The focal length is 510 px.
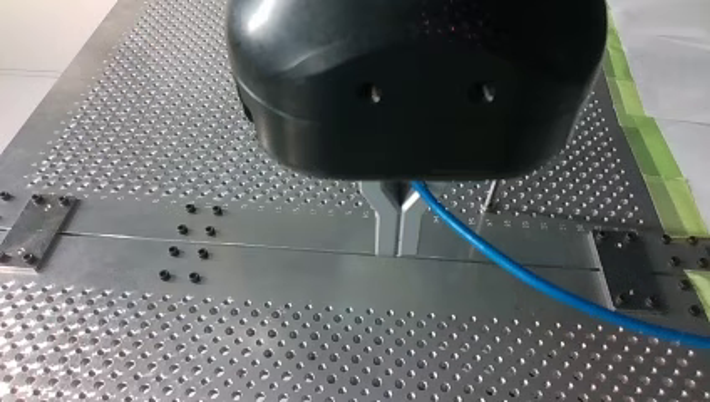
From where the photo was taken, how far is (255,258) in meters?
0.532

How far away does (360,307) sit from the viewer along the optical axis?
1.633 feet

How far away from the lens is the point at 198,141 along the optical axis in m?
0.649

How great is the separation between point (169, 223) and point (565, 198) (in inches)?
17.80

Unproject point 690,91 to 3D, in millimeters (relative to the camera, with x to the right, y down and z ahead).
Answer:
(487, -185, 752)

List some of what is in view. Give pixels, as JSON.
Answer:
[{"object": "cable", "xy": [519, 272]}]

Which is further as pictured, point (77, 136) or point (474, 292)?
point (77, 136)

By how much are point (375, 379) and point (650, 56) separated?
696 mm

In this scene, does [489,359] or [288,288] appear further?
[288,288]

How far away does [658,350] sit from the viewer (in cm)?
47.5

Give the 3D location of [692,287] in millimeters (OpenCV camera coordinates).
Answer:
(339, 72, 521)

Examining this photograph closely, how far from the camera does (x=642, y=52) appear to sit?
81.4cm

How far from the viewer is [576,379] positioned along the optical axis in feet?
1.493

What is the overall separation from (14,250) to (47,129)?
200 mm

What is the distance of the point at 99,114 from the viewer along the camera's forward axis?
67.8 centimetres

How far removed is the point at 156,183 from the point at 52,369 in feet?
0.758

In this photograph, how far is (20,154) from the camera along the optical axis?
624 millimetres

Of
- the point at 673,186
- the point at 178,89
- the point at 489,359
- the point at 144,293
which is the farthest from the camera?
the point at 178,89
